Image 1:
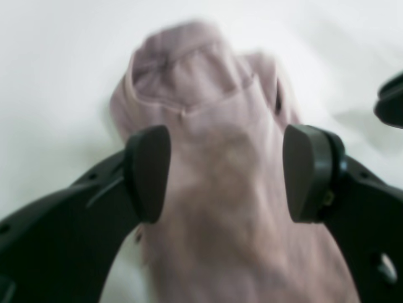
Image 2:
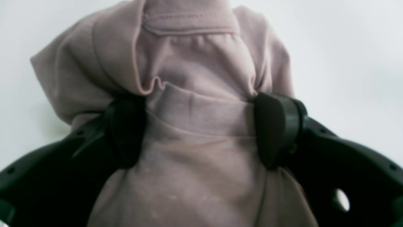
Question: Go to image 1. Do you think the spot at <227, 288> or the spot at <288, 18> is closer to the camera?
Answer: the spot at <227, 288>

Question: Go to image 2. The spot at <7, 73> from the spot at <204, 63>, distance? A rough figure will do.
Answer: 187 millimetres

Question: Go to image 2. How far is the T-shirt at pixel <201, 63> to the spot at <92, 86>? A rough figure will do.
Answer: 56 millimetres

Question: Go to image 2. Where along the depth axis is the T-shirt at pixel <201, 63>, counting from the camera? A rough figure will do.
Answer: 85 millimetres

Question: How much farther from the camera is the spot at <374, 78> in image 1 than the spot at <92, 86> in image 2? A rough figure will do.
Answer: 134 millimetres

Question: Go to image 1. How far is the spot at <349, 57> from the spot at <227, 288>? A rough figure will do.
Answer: 258 millimetres

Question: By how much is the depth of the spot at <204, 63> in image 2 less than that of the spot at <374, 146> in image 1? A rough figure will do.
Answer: 123 millimetres

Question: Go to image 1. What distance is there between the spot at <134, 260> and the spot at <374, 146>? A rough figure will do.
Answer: 251 millimetres

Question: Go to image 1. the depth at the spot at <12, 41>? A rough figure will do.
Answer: 288 millimetres

